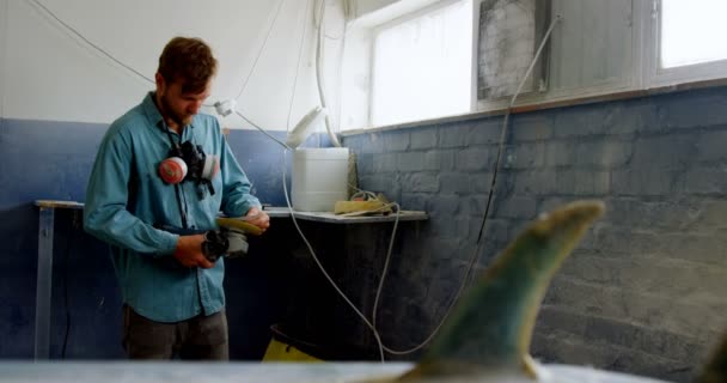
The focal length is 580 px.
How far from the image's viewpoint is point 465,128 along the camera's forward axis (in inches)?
93.9

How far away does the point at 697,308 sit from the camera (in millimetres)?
1543

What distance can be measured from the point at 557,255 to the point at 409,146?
2144mm

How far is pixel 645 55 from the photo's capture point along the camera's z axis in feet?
5.97

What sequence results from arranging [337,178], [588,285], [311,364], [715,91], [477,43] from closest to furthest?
[311,364]
[715,91]
[588,285]
[477,43]
[337,178]

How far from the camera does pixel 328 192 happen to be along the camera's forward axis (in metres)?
2.90

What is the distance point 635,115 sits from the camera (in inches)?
67.6

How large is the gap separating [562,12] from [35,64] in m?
2.32

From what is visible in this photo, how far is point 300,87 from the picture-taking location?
330cm

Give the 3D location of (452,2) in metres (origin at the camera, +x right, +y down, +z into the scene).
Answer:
(0.43, -0.91, 2.81)

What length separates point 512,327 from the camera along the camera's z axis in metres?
0.59

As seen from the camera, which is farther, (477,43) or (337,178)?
(337,178)

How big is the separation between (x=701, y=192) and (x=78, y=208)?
227 centimetres

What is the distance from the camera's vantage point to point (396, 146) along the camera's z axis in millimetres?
2818

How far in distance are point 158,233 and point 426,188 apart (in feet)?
4.16

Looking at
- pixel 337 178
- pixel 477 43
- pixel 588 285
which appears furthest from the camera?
pixel 337 178

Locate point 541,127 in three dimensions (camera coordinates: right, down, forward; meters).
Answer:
(0.62, -0.22, 2.03)

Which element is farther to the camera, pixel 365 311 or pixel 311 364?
pixel 365 311

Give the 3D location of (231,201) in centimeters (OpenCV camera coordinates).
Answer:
(-48, 4, 213)

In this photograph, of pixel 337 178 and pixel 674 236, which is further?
pixel 337 178

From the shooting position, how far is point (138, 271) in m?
1.77

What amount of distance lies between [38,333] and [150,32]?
151 centimetres

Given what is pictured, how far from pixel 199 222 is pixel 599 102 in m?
1.33
